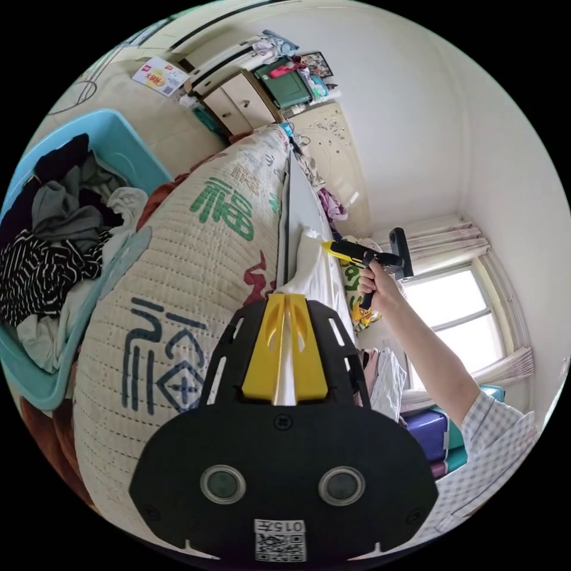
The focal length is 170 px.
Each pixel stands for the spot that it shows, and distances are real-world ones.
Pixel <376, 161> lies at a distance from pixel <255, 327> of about 8 feet.
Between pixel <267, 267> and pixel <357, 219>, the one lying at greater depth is pixel <357, 219>.
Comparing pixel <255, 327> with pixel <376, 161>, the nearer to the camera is pixel <255, 327>.
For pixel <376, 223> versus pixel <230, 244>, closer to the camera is pixel <230, 244>.
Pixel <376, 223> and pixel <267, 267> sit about 9 feet from each other.
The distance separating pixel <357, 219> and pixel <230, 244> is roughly 9 feet.
